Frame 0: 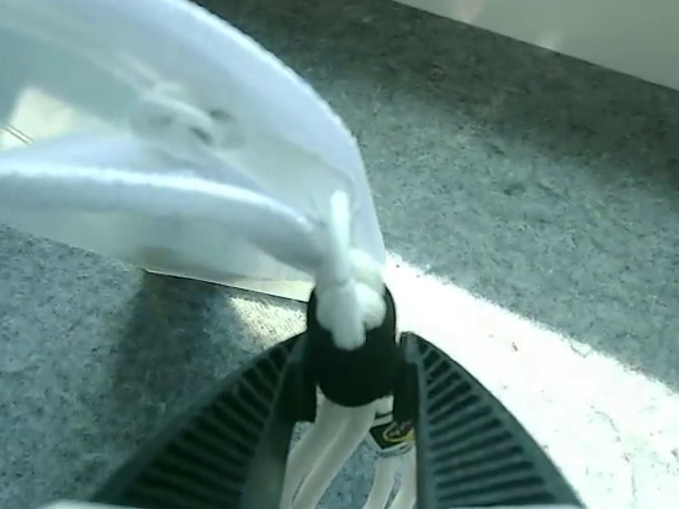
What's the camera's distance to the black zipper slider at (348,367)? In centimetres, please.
About 12 centimetres.
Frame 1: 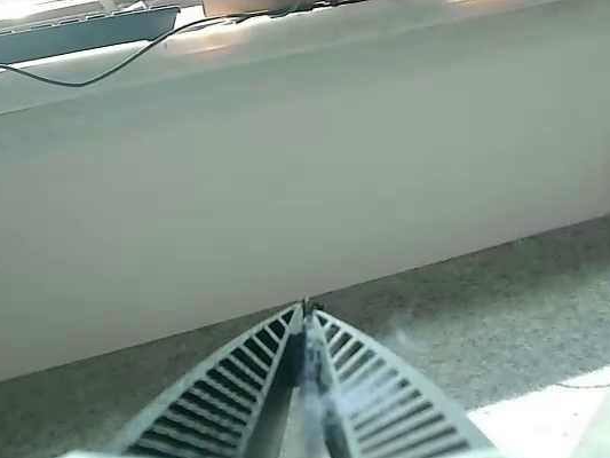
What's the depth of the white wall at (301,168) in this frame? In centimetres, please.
49 centimetres.
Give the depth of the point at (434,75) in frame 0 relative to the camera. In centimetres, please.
Close to 37 centimetres.
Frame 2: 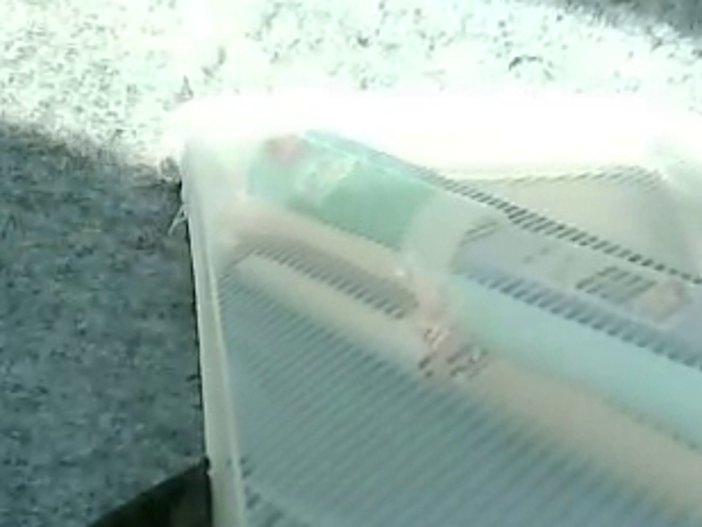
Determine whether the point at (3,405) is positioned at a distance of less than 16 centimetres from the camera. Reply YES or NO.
NO
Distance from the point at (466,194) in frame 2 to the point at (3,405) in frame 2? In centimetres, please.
It comes to 13 centimetres.
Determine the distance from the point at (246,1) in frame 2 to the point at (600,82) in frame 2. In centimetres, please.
9 centimetres
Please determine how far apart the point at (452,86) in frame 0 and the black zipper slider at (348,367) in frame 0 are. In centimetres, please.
Estimated: 29 centimetres.
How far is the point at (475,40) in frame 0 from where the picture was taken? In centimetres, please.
It's about 39 centimetres away.
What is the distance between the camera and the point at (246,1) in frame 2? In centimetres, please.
Approximately 26 centimetres.
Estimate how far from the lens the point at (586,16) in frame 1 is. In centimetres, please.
Approximately 50 centimetres.
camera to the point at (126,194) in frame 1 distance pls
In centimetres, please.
Around 46 centimetres.
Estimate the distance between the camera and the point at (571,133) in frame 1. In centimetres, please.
Estimated at 54 centimetres.
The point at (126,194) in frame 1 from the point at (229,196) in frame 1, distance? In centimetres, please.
Around 9 centimetres, point to point.
